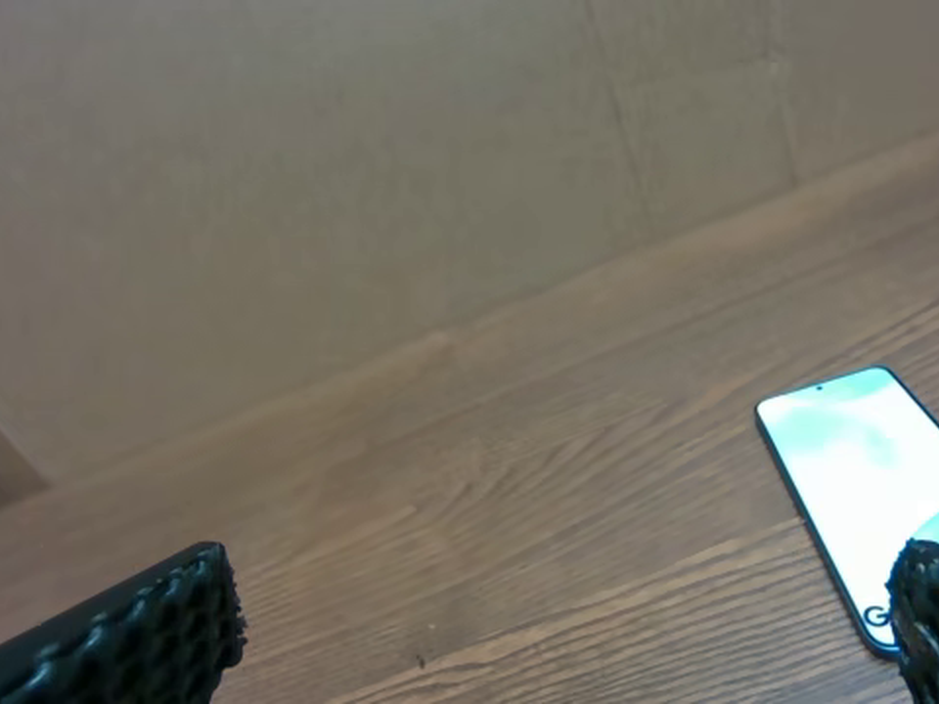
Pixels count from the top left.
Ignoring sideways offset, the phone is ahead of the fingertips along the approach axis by 158 millimetres.
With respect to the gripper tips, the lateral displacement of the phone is 155 millimetres to the right.
